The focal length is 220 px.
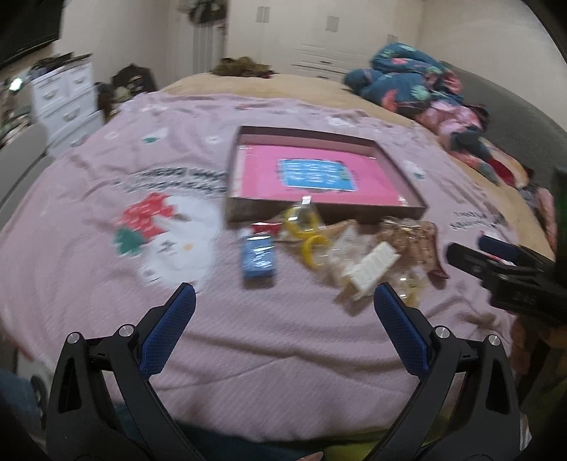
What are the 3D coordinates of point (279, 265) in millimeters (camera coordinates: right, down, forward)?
(-4, 41, 226)

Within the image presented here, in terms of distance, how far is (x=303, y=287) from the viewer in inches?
8.29

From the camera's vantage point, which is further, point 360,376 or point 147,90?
point 147,90

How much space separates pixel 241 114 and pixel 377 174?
0.365 meters

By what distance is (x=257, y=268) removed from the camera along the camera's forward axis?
19.6 cm

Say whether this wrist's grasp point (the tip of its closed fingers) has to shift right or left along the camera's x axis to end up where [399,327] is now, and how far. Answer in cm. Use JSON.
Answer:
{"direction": "right", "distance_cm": 5.1}

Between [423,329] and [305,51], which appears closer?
[423,329]

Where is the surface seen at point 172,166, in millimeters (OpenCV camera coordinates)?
(-186, -100, 325)

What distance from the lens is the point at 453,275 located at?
0.771 feet

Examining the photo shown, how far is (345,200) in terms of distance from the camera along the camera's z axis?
12.88 inches

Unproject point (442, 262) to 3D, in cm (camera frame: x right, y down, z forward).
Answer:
(23.2, 5.3, 25.3)

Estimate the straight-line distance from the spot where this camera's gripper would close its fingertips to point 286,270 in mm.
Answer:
93

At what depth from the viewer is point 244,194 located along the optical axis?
306 millimetres

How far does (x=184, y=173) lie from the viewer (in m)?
0.317

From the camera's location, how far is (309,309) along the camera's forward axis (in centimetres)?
19.4

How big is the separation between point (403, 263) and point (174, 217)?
29.9 centimetres

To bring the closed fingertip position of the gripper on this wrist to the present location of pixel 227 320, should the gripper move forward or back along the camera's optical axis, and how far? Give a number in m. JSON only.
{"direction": "forward", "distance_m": 0.044}

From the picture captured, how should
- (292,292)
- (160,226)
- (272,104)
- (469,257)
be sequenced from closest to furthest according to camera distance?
(469,257)
(292,292)
(160,226)
(272,104)

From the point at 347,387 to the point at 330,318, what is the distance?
6.9cm

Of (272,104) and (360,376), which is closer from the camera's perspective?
(360,376)

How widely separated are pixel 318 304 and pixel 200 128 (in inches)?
16.88

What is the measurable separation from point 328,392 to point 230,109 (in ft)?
2.047

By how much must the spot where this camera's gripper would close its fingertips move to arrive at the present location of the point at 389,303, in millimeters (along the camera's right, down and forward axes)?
(51, 2, -40)

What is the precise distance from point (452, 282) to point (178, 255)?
1.139 feet

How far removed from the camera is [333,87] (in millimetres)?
1238

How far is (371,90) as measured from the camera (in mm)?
1033

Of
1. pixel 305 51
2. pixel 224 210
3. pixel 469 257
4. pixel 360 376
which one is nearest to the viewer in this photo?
pixel 469 257
